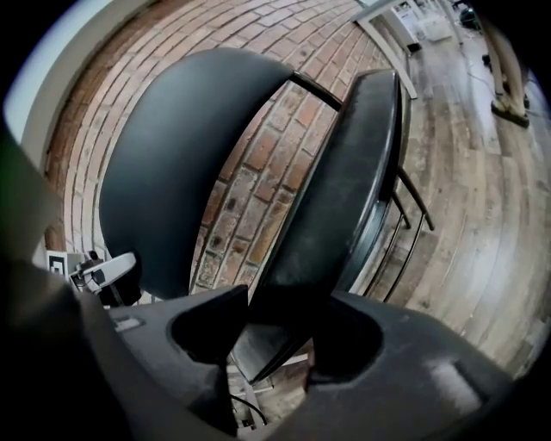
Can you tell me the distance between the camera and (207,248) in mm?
322

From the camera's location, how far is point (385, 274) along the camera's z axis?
1.706 ft

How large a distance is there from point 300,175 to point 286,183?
0.05 m

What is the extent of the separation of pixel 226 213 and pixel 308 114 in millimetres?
365

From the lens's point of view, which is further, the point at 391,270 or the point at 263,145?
the point at 391,270

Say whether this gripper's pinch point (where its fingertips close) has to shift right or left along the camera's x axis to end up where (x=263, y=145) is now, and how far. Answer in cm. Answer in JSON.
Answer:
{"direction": "left", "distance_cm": 3.0}

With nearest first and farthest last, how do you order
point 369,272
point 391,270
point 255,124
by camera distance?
point 255,124, point 391,270, point 369,272

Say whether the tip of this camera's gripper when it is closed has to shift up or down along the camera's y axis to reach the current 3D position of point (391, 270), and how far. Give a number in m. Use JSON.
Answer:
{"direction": "down", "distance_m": 0.190}

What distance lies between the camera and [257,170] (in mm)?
318

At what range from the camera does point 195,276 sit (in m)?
0.33

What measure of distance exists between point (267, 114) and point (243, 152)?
12.2 cm

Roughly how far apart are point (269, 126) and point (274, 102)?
0.07m

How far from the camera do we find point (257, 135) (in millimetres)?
292

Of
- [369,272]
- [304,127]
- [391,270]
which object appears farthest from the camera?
[369,272]

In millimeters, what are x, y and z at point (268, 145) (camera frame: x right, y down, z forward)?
(-26, -192, 309)

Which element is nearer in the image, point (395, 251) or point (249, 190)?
point (249, 190)

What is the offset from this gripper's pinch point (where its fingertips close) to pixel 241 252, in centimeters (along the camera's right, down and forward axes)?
(-9.8, 3.8, 25.5)

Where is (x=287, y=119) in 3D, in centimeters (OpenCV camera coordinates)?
(2.4, -27.5, 30.4)

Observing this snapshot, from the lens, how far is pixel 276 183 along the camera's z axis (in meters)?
0.35

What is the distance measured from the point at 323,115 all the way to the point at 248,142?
259mm

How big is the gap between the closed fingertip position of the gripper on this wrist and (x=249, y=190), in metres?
0.26

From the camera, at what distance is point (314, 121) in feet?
1.09

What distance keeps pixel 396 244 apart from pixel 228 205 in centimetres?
75.7

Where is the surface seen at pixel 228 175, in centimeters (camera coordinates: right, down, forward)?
(-11.9, -11.0, 29.5)

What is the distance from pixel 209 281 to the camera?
0.35 meters

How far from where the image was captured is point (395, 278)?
0.47 m

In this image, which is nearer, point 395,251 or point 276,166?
point 276,166
